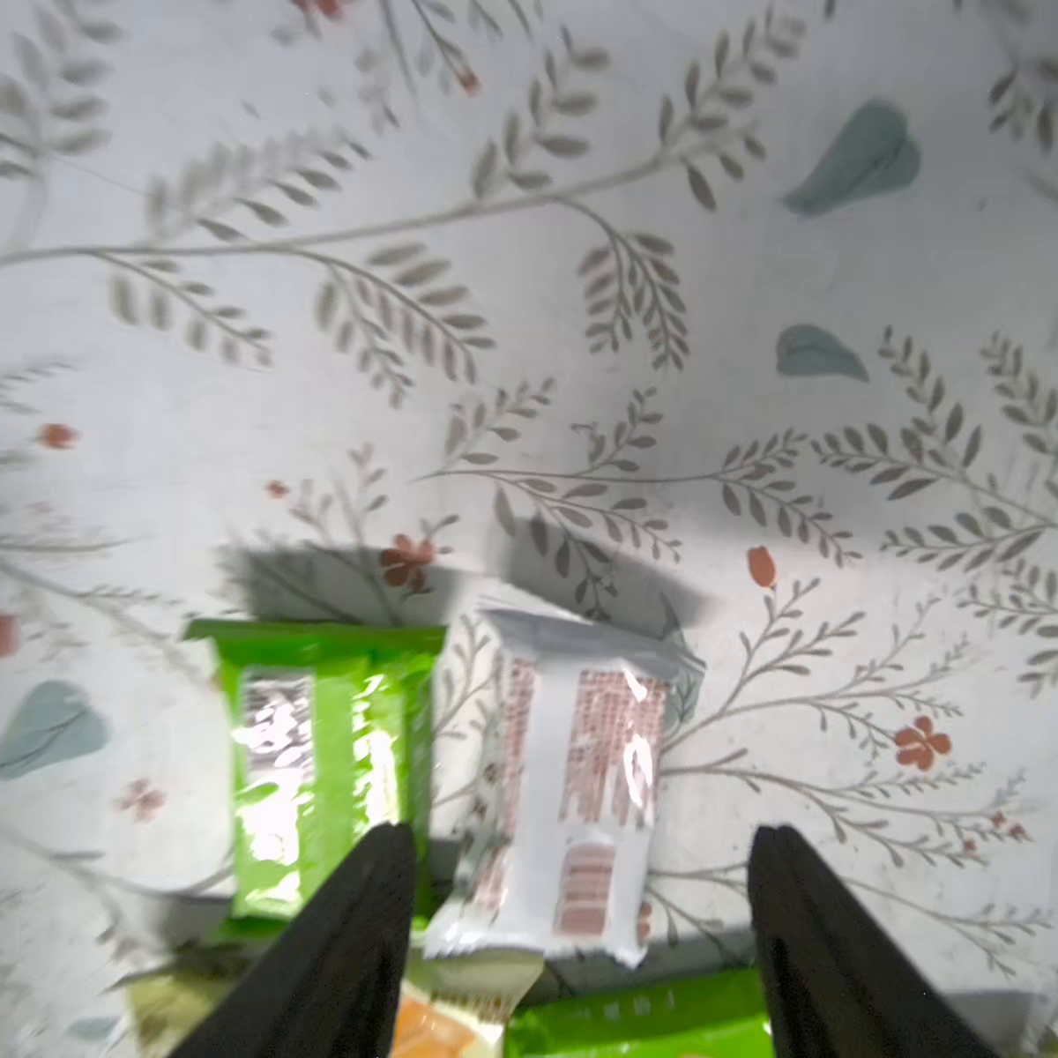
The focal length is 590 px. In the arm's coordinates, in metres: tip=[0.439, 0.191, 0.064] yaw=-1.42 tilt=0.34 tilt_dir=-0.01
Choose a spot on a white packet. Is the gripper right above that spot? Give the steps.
White packet: pixel (571, 760)
Going straight down, the gripper lands at: (582, 737)
Gap right in the picture ≈ -0.002 m
Gap up in the picture ≈ -0.005 m
Picture right, in the arm's axes = (cos(yaw), sin(yaw)) = (cos(-1.42), sin(-1.42)) = (0.150, -0.989)
Picture up, in the arm's axes = (-sin(yaw), cos(yaw)) = (0.989, 0.150)
Move = gap right × picture right + gap up × picture up = -0.002 × (0.150, -0.989) + (-0.005) × (0.989, 0.150) = (-0.005, 0.001) m
Target = tip + move = (0.439, 0.191) + (-0.005, 0.001) = (0.434, 0.192) m
Distance to move = √((-0.005)² + 0.001²) = 0.005 m
Lined up (within 0.02 m)? 0.005 < 0.02, so yes
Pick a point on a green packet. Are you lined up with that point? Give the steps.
Green packet: pixel (316, 760)
Going straight down, the gripper lands at: (582, 737)
Gap right in the picture ≈ -0.059 m
Gap up in the picture ≈ -0.005 m
Picture right, in the arm's axes = (cos(yaw), sin(yaw)) = (cos(-1.42), sin(-1.42)) = (0.150, -0.989)
Picture up, in the arm's axes = (-sin(yaw), cos(yaw)) = (0.989, 0.150)
Move = gap right × picture right + gap up × picture up = -0.059 × (0.150, -0.989) + (-0.005) × (0.989, 0.150) = (-0.014, 0.058) m
Target = tip + move = (0.439, 0.191) + (-0.014, 0.058) = (0.425, 0.249) m
Distance to move = √((-0.014)² + 0.058²) = 0.060 m
Lined up (within 0.02 m)? 0.060 ≥ 0.02, so no
